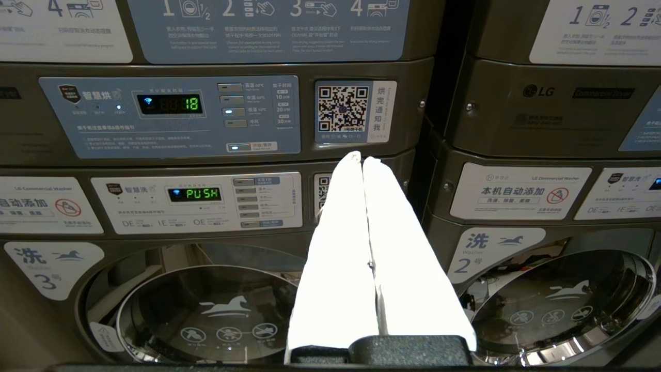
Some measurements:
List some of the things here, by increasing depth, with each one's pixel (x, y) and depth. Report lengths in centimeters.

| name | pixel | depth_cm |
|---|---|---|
| gray washing machine | [546, 78] | 40.7 |
| gray washing machine | [167, 167] | 43.7 |
| gray washing machine | [549, 262] | 64.4 |

